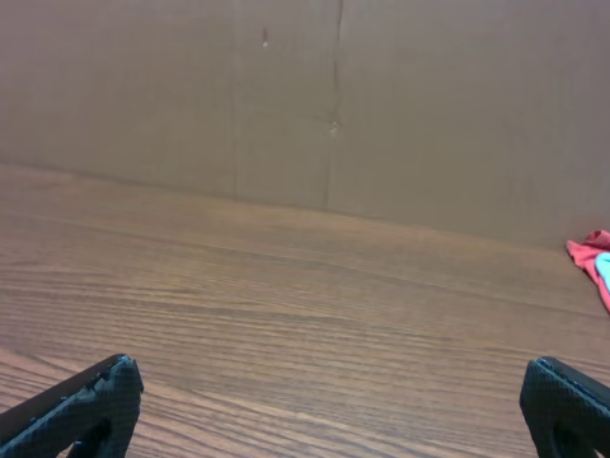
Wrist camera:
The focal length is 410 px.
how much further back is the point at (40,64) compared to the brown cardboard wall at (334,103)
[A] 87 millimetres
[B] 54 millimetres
[A]
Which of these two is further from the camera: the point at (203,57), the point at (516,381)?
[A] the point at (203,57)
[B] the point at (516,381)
[A]
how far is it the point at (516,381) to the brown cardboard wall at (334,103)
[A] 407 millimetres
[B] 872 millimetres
[A]
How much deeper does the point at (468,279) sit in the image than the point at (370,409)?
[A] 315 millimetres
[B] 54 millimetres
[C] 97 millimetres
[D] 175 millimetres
[D]
